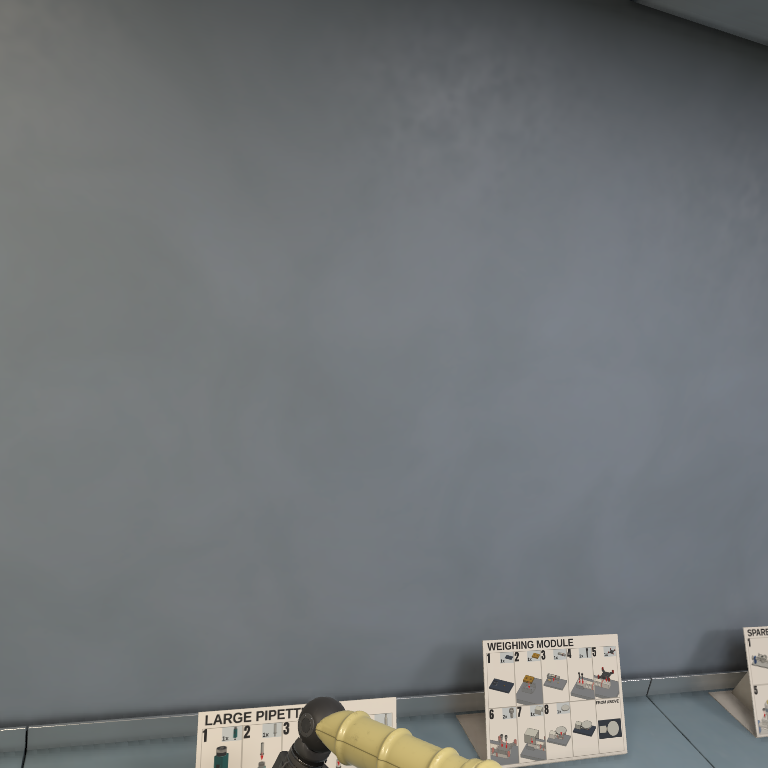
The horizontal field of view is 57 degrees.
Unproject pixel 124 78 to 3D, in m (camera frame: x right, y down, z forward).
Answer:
(-0.466, -0.549, 1.262)

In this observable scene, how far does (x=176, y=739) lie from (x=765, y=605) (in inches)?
70.63

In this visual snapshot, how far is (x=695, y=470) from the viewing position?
1.965 m

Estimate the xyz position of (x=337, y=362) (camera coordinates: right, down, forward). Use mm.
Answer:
(-102, -47, 1542)

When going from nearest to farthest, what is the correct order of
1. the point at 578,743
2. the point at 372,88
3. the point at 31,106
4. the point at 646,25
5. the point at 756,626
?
the point at 31,106
the point at 372,88
the point at 646,25
the point at 578,743
the point at 756,626

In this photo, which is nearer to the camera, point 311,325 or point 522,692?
point 311,325

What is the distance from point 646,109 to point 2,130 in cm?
133.2

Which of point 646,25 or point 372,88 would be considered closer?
point 372,88

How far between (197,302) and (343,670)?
1.003m

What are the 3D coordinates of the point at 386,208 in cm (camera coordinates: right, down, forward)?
(0.5, -37.0, 147.9)

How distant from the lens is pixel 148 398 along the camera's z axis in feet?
4.714

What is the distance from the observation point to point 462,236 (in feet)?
5.084

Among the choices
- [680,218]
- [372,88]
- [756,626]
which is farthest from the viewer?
[756,626]

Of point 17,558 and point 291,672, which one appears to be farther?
point 291,672

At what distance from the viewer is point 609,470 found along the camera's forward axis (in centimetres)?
186.8

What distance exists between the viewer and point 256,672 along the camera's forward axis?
5.592ft

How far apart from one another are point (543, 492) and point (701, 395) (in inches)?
20.23

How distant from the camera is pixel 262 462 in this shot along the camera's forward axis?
1.554 m

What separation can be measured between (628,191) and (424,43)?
594 mm

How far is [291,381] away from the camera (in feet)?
4.993

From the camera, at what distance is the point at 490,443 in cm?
172.7

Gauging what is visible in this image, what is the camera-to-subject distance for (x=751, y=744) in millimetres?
2000

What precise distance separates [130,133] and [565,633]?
1.675 meters
